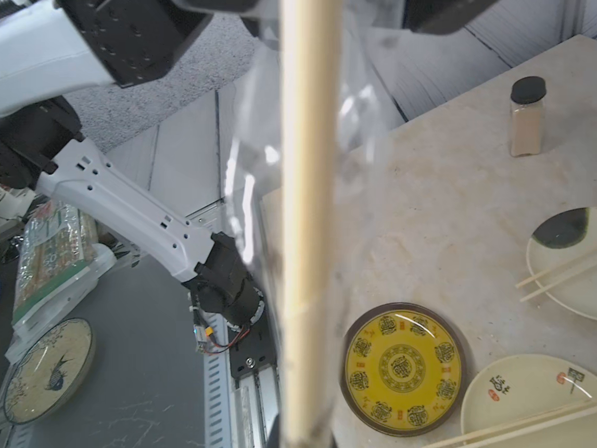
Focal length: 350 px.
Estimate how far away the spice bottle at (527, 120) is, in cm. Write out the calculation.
Real size ≈ 10.8 cm
Opposite edges: (527, 155), (528, 77)
Size in the image = sqrt((528 - 527)^2 + (155 - 77)^2) = 78 px
Depth = focal length * real size / size in the image = 350 * 10.8 / 78 = 48.5 cm
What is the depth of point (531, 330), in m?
0.401
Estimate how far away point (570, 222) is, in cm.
44.4
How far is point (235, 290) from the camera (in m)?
0.474
